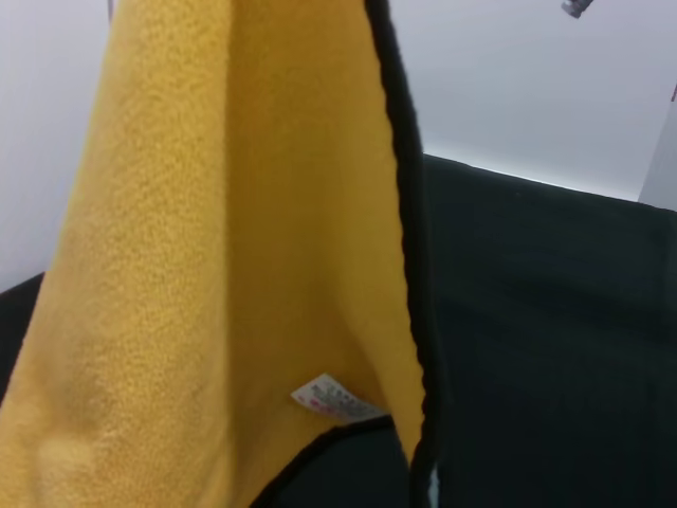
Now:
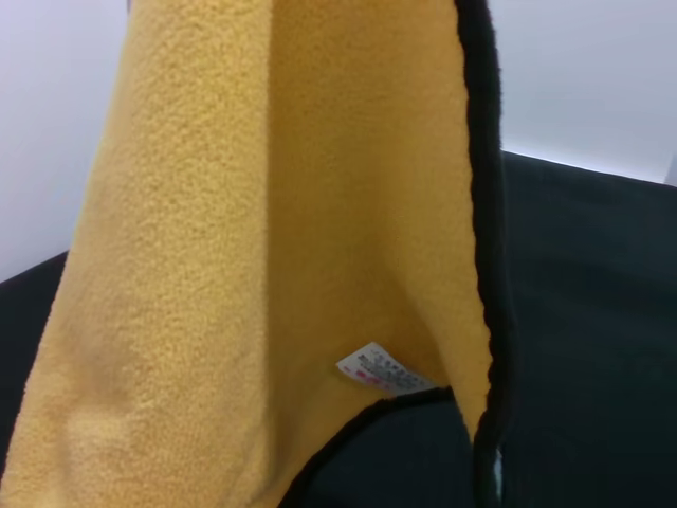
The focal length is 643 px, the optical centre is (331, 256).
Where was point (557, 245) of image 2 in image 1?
[532, 263]
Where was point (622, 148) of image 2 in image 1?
[597, 167]
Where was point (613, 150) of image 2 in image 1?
[588, 169]
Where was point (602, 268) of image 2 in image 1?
[574, 286]
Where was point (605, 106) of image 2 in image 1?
[580, 126]
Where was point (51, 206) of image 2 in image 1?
[34, 227]
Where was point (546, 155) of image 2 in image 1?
[524, 173]
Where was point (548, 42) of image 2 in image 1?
[525, 65]
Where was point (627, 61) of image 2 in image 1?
[601, 84]
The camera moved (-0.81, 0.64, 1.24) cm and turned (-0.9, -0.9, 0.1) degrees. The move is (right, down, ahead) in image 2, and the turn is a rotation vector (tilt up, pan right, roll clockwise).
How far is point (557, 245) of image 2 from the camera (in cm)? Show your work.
Same point in image 1: (532, 263)
Lens distortion: small
Corrected for the turn = (532, 263) rotated by (0.9, 0.9, -0.1) degrees = (543, 253)
Disparity in x = 543 - 557 = -14 px
Pixels from centre = 543 - 331 = 212 px
Depth = (focal length * move right - pixels from centre * move ahead) / disparity = (643 * (-0.81) - 212 * 1.24) / (-14) = (-520.83 - 262.88) / (-14) = -783.71 / (-14) = 56.0 cm
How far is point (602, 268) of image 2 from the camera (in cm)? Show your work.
Same point in image 1: (574, 286)
Lens distortion: small
Corrected for the turn = (574, 286) rotated by (0.9, 0.9, -0.1) degrees = (586, 276)
Disparity in x = 586 - 602 = -16 px
Pixels from centre = 586 - 331 = 255 px
Depth = (focal length * move right - pixels from centre * move ahead) / disparity = (643 * (-0.81) - 255 * 1.24) / (-16) = (-520.83 - 316.2) / (-16) = -837.03 / (-16) = 52.3 cm
